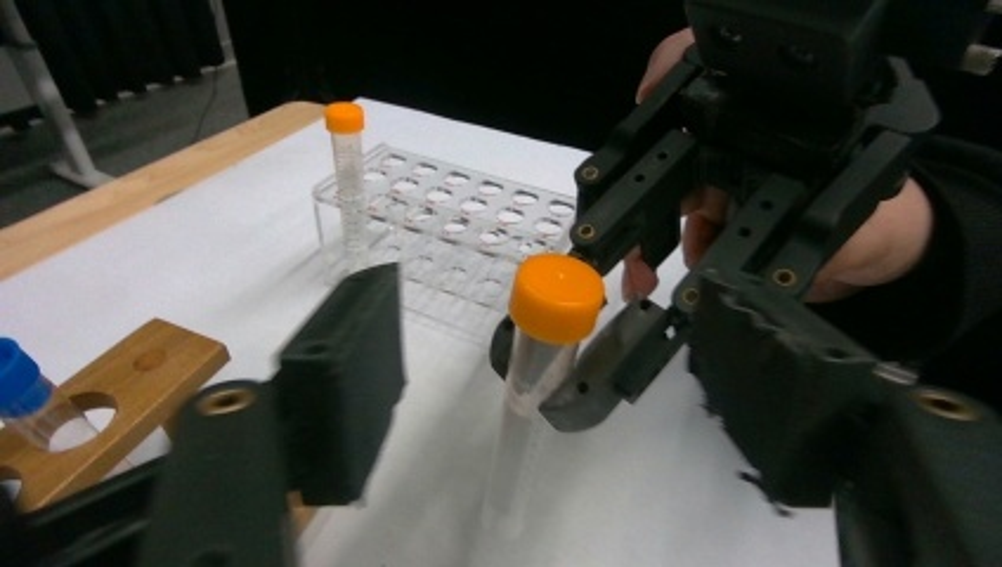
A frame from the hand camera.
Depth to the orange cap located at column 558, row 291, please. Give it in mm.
113 mm.
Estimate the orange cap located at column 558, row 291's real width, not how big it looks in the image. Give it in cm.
1.9 cm.
